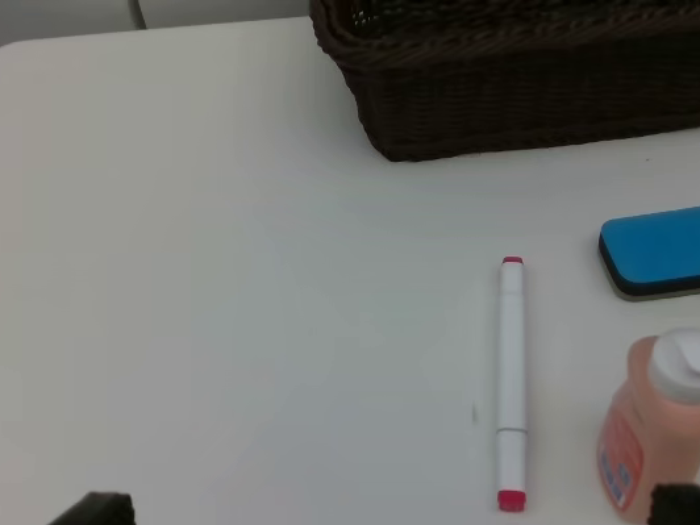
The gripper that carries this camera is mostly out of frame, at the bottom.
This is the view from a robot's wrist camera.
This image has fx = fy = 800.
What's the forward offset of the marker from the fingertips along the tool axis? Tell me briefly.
23.4 cm along the approach axis.
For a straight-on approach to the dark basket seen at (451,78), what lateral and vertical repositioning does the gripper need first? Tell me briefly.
Just 4.8 cm right and 2.3 cm up.
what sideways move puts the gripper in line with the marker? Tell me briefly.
Looks like 7.0 cm right.
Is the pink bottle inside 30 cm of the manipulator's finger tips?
yes
